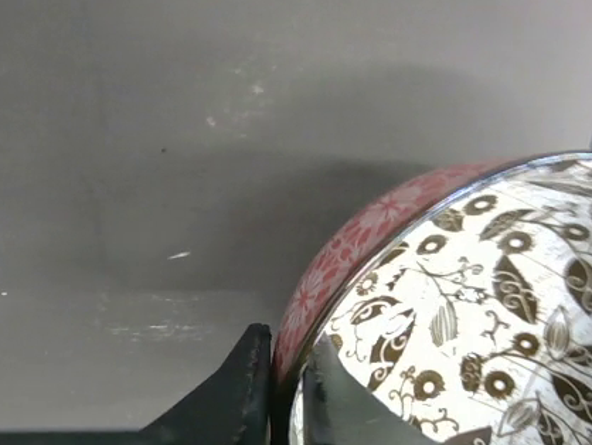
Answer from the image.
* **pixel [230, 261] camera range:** 15.7 centimeters
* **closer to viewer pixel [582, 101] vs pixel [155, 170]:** pixel [155, 170]
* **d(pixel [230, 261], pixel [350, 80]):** 5.9 centimeters
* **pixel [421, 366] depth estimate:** 16.7 centimeters
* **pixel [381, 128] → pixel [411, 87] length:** 1.3 centimeters
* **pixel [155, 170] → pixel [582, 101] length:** 12.6 centimeters
